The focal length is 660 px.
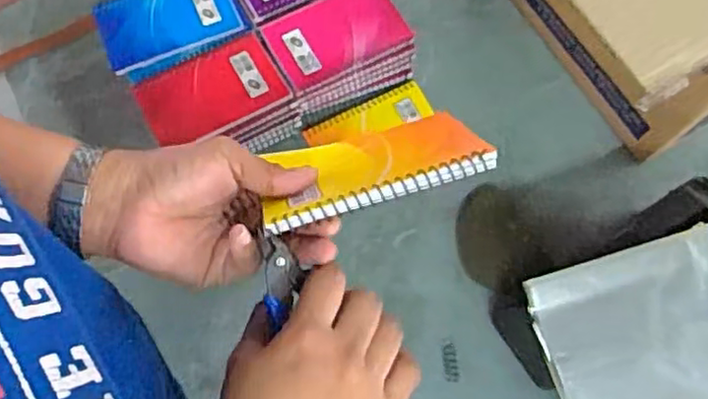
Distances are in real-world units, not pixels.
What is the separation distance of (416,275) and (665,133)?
0.862 feet

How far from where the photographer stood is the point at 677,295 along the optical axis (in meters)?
0.50

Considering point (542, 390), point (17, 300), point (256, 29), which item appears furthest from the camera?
point (256, 29)

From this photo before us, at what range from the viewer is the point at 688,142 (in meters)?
0.68

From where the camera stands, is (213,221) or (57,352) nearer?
(57,352)

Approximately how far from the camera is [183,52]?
24.96 inches

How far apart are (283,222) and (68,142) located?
0.13 m

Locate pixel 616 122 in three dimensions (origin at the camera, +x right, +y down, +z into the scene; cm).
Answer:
(25.9, -7.6, 66.8)

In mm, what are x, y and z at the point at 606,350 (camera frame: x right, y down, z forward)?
(180, 107, 490)

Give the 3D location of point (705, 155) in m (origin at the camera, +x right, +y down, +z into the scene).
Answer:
(0.348, -0.045, 0.676)

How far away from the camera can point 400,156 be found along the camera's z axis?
387 millimetres

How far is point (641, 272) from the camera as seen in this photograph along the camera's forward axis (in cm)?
50.0

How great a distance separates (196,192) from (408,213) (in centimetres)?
30.6

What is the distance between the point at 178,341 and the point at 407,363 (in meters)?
0.29

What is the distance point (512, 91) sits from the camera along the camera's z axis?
0.69 m

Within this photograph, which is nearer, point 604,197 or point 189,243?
point 189,243

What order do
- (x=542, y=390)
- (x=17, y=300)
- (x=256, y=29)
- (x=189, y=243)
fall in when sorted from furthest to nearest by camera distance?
(x=256, y=29) → (x=542, y=390) → (x=189, y=243) → (x=17, y=300)

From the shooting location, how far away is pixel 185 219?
373 millimetres

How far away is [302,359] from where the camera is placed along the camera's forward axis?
32.6 centimetres

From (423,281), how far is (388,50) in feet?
0.74

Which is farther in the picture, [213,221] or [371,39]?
[371,39]

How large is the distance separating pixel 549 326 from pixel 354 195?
21.7 centimetres

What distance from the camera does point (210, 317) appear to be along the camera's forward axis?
0.61 m
